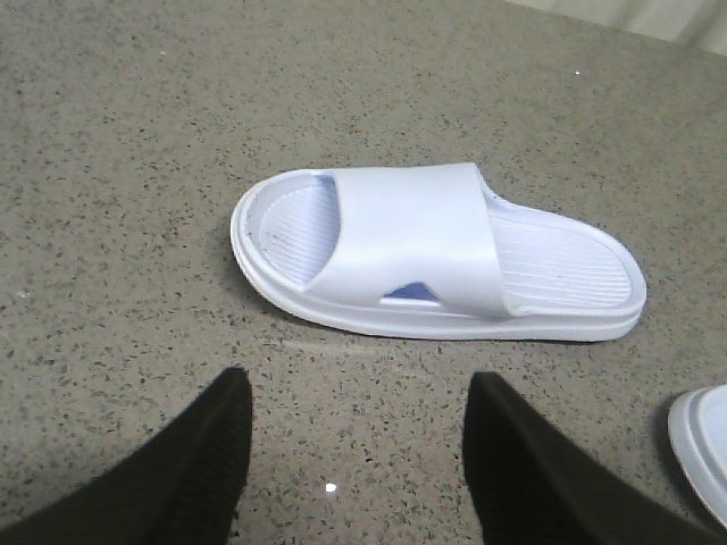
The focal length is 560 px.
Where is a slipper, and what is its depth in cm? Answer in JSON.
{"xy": [415, 252], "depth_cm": 26.4}
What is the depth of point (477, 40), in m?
0.499
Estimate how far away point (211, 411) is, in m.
0.090
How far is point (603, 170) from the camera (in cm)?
43.6
